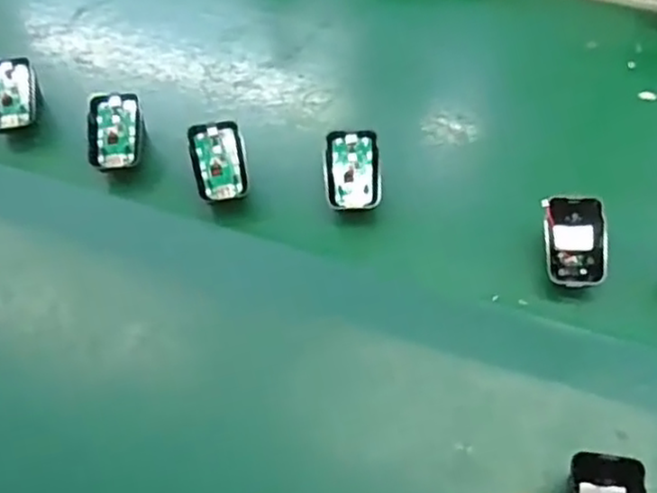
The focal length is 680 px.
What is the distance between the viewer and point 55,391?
1.622 feet

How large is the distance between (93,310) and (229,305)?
0.335ft

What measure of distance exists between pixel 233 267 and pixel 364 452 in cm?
18.8

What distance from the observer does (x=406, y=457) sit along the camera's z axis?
437mm

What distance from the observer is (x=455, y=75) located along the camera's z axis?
0.667 metres

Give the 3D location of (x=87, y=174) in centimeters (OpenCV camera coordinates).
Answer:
(-20.5, -5.9, 62.2)

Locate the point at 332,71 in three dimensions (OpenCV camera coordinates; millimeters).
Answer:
(7, -165, 676)

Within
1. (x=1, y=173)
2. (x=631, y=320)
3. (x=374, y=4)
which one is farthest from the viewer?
(x=374, y=4)

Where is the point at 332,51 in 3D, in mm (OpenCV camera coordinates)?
(7, -189, 694)

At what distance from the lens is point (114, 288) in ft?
1.793

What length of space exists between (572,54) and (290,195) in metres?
0.319

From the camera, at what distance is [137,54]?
27.77 inches

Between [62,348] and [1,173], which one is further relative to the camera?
[1,173]

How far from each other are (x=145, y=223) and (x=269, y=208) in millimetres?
104

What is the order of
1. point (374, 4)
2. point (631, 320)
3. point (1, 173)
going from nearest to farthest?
point (631, 320), point (1, 173), point (374, 4)

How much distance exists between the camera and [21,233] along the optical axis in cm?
58.5

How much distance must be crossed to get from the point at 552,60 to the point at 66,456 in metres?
0.544

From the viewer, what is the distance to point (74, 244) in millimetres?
574

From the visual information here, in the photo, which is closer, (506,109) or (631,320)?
(631,320)

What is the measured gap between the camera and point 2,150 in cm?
64.9

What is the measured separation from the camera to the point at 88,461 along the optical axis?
1.519ft

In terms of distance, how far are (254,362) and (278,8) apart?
1.365ft
